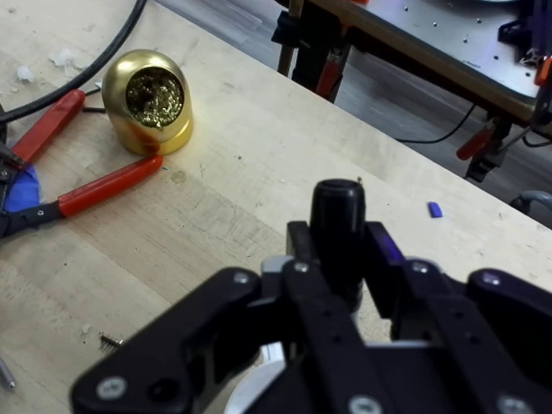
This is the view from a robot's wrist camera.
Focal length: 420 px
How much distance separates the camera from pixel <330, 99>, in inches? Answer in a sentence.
Measured from the camera, pixel <330, 99> is 28.8 in away.
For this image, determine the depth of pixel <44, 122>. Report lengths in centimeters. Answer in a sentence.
Pixel <44, 122> sits 34.4 cm from the camera.
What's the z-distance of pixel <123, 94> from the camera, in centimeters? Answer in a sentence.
In camera coordinates, pixel <123, 94> has a depth of 30.5 cm.
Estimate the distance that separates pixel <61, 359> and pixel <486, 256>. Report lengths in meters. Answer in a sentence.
Going straight from pixel <61, 359> to pixel <486, 256> covers 0.331 m.
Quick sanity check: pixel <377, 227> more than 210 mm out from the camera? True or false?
false
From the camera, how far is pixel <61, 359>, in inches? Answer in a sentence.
Seen from the camera, pixel <61, 359> lies at a depth of 11.3 in.
